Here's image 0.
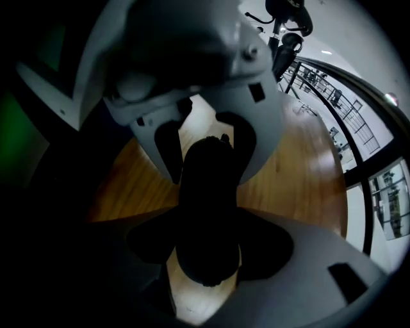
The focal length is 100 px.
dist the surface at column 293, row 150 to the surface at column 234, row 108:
0.221 metres
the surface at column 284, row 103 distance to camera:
0.287 metres
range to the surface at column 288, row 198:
0.134 metres
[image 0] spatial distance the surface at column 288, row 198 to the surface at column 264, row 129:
0.147 metres
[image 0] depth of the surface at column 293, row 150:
0.183 metres
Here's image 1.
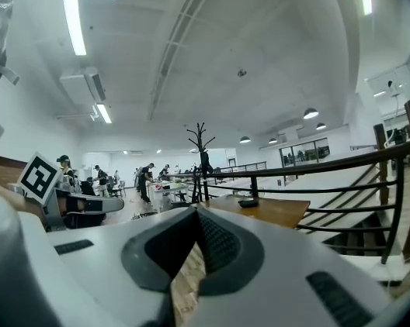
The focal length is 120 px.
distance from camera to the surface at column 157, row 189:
2.543 metres
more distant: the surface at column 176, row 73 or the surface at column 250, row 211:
the surface at column 176, row 73
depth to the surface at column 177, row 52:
1.683 metres
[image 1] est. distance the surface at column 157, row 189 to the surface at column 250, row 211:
2.191 metres
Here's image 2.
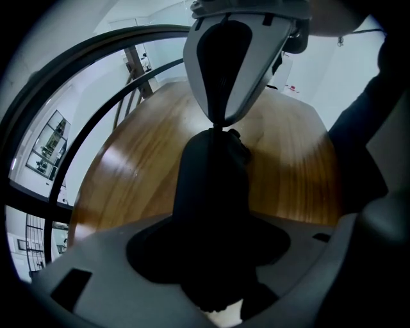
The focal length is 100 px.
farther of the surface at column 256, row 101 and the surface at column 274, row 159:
the surface at column 256, row 101
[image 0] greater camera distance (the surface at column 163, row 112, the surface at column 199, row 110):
the surface at column 199, row 110
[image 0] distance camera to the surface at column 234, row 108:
0.061 metres
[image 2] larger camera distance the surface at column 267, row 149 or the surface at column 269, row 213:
the surface at column 267, row 149
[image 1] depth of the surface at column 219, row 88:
3.324 metres
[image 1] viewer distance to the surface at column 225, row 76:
2.846 metres
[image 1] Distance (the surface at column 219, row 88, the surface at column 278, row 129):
4.003 metres
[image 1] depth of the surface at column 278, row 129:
5.455 metres
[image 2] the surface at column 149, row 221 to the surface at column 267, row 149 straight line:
0.189 metres
